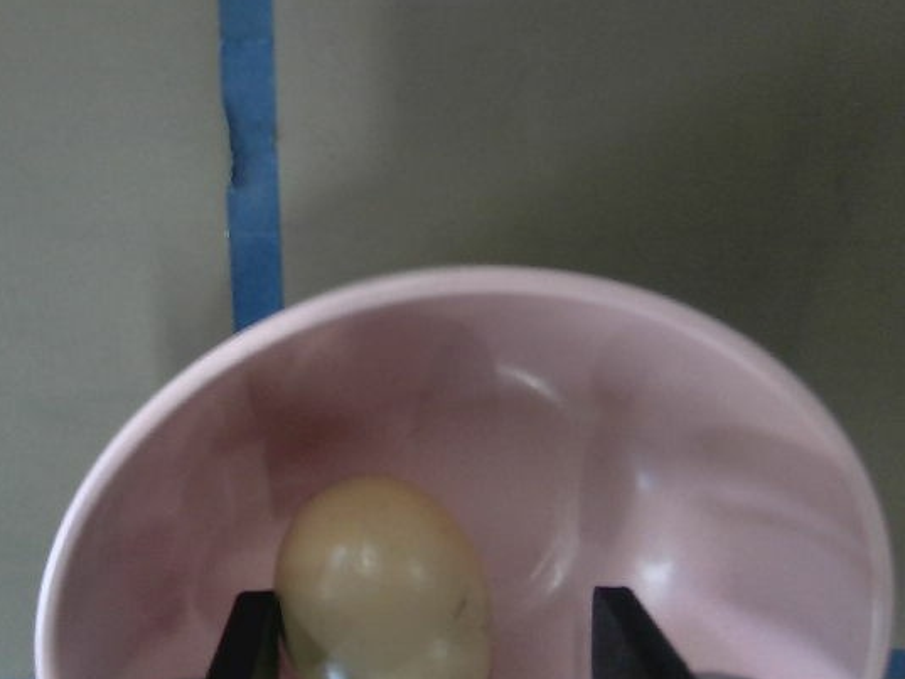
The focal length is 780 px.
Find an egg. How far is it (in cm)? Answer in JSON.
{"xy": [383, 590], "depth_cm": 14.7}
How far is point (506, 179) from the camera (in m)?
0.154
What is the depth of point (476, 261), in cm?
15.9
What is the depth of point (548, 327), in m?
0.131
